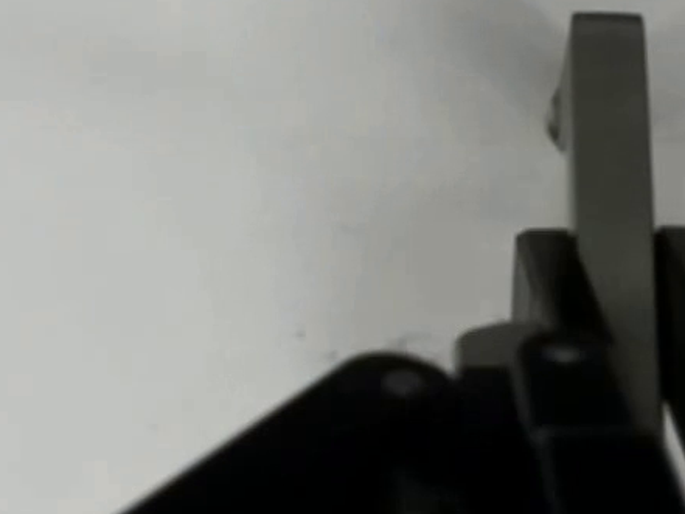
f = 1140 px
[request] What is the distance between the camera and the point at <354, 207>? A rough figure will do.
[reply] About 0.21 meters
[request] How far away does the grey handle @ <608, 111> sit from the point where this was shot? A rough figure will do.
[reply] About 0.17 meters
[request] what's the real distance the point at <0, 388> to the grey handle @ <608, 111>
A rough figure will do.
[reply] About 0.12 meters
